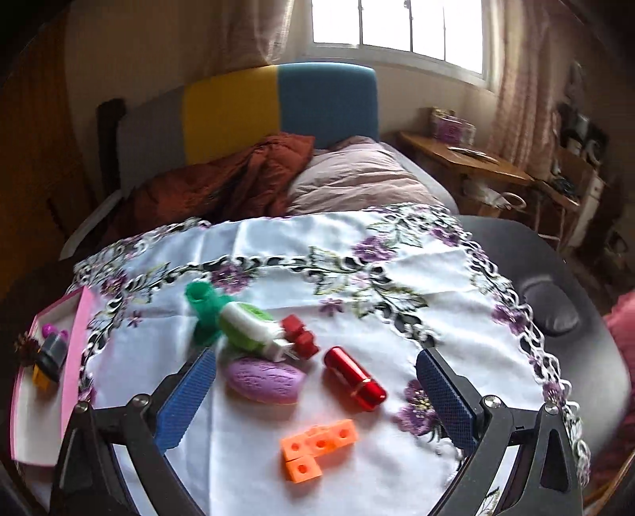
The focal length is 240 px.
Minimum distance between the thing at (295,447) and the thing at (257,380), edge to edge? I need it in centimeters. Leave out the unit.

3.1

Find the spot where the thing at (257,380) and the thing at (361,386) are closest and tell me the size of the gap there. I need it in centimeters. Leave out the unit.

2.3

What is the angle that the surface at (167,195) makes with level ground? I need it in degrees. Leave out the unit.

8

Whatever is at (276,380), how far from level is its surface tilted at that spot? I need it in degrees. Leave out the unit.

7

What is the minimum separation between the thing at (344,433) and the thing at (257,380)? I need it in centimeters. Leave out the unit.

3.8

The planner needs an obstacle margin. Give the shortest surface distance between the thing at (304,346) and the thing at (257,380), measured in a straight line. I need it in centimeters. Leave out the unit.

1.8

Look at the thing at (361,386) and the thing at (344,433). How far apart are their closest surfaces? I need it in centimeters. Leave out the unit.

2.0

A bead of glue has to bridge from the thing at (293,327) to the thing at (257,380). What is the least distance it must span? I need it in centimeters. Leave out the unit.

2.6

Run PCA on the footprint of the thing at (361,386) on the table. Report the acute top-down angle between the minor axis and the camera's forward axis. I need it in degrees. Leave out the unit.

53

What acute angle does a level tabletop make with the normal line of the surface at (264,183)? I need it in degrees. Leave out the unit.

45

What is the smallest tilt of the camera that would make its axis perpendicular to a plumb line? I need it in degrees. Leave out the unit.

40

